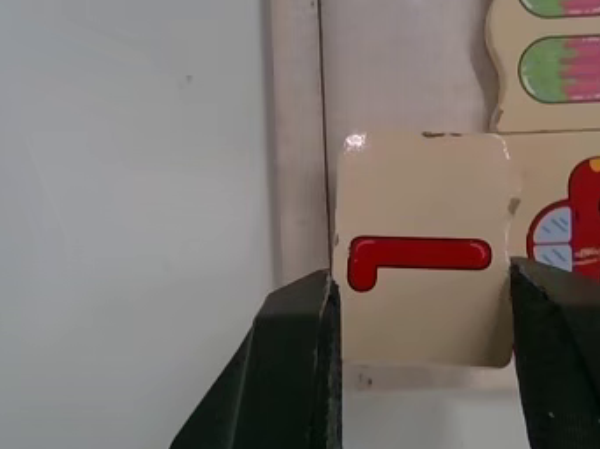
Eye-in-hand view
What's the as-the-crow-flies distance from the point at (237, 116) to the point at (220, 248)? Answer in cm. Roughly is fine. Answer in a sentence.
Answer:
The distance from the point at (237, 116) to the point at (220, 248) is 2 cm.
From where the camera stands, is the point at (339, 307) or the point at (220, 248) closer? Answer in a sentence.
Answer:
Between the point at (220, 248) and the point at (339, 307), the nearer to the camera turns out to be the point at (339, 307).
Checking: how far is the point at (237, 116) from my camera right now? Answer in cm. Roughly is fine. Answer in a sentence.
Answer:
Looking through the camera, the point at (237, 116) is about 12 cm away.
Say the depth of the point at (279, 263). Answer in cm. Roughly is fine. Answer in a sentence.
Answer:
From where the picture was taken, the point at (279, 263) is about 12 cm away.
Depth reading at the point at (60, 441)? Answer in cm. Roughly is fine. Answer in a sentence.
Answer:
Along the camera's viewing axis, the point at (60, 441) is 13 cm out.
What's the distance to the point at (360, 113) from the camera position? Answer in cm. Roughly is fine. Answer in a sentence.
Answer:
In this image, the depth of the point at (360, 113) is roughly 12 cm.
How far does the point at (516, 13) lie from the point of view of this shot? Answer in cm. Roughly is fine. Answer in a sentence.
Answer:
The camera sees the point at (516, 13) at a depth of 11 cm.
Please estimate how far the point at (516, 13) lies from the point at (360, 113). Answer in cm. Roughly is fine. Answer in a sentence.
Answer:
The Euclidean distance from the point at (516, 13) to the point at (360, 113) measures 3 cm.
